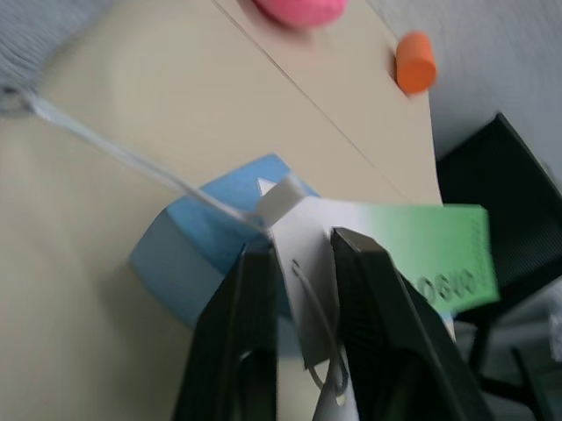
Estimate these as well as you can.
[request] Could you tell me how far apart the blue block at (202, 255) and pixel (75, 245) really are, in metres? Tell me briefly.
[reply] The blue block at (202, 255) and pixel (75, 245) sit about 0.054 m from each other.
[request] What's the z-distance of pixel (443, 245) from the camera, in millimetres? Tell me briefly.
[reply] The camera sees pixel (443, 245) at a depth of 129 mm.
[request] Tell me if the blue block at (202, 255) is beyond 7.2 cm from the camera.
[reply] Yes
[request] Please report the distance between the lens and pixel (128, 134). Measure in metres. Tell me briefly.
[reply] Pixel (128, 134) lies at roughly 0.160 m from the camera.
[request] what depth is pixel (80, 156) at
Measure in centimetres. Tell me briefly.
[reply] Pixel (80, 156) lies at roughly 14.0 cm from the camera.
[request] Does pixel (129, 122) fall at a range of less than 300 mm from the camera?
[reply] Yes
